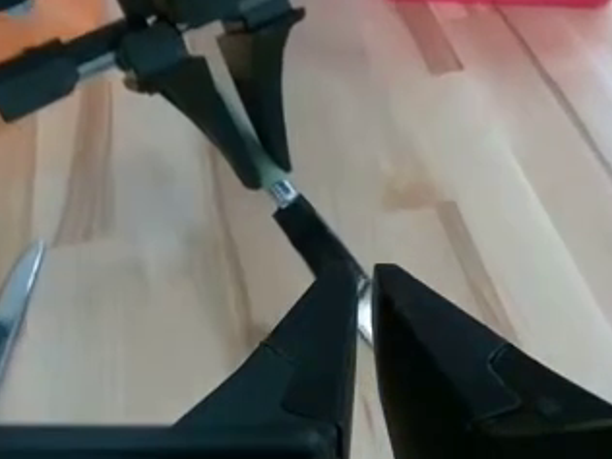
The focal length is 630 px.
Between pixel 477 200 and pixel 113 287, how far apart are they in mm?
191

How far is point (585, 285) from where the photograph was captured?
11.94 inches

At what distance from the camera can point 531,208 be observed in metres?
0.331

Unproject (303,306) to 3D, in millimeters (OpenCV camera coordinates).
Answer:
(0, 10, 87)

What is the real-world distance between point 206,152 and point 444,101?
0.477 feet

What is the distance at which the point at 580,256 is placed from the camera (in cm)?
31.3

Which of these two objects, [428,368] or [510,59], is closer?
[428,368]

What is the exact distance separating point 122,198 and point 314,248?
11.8 centimetres

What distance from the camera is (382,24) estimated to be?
0.422 meters

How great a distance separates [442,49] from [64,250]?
26.2cm

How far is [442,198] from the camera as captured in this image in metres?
0.335

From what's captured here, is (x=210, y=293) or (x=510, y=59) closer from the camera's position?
(x=210, y=293)

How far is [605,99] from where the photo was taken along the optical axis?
1.235 ft

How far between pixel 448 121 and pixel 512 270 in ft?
0.341

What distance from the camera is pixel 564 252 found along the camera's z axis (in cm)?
31.4

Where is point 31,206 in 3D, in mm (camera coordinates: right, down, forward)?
(-146, -13, 337)

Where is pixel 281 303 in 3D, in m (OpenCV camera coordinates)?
(-0.011, 0.034, 0.302)

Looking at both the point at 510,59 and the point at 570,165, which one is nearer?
the point at 570,165

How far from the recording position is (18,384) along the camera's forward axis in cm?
28.1

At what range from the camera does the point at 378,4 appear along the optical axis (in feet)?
1.429

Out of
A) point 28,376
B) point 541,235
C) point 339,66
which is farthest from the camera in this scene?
point 339,66

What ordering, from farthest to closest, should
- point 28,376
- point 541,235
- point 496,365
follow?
point 541,235 → point 28,376 → point 496,365

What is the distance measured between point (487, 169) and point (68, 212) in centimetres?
22.7
